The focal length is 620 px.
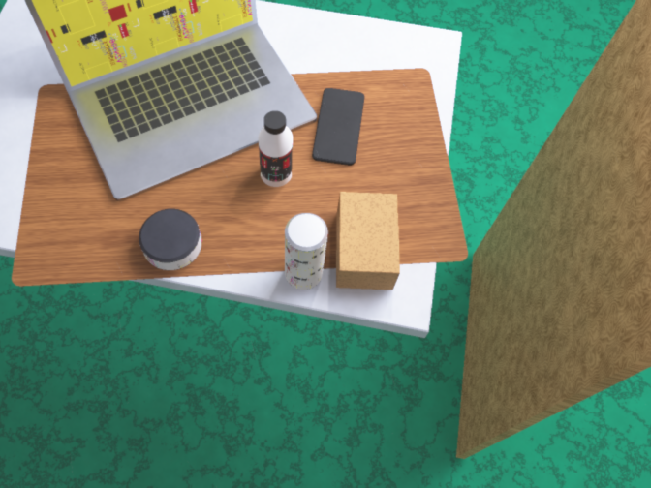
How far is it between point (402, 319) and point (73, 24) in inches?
25.33

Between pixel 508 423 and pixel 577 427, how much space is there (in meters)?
0.520

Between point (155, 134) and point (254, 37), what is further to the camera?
point (254, 37)

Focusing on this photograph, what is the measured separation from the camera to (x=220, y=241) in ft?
2.949

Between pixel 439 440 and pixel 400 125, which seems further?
pixel 439 440

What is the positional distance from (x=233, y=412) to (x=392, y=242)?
3.085ft

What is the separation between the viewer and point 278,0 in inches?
89.02

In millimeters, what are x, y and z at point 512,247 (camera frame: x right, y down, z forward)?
(425, 8, 1443)

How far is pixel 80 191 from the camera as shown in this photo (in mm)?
922

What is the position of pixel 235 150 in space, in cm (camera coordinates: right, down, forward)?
(-13.8, -14.4, 95.6)

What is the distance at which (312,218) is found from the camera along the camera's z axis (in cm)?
77.2

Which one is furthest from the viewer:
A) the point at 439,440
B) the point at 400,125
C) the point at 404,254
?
the point at 439,440

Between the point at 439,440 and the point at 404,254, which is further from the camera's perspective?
the point at 439,440

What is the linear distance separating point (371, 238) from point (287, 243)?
5.30 inches

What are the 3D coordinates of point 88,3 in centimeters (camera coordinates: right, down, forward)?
(-34.5, -35.1, 89.1)

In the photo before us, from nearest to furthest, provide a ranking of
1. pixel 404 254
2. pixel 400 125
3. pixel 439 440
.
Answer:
1. pixel 404 254
2. pixel 400 125
3. pixel 439 440

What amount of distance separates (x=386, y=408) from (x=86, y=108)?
1.072 m

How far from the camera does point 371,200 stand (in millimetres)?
873

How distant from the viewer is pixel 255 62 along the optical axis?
103.3cm

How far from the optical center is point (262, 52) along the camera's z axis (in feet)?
3.426

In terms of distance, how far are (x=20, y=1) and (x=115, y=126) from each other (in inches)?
13.78

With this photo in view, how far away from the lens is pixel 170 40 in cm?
100.9

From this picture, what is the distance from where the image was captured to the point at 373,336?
172.4cm
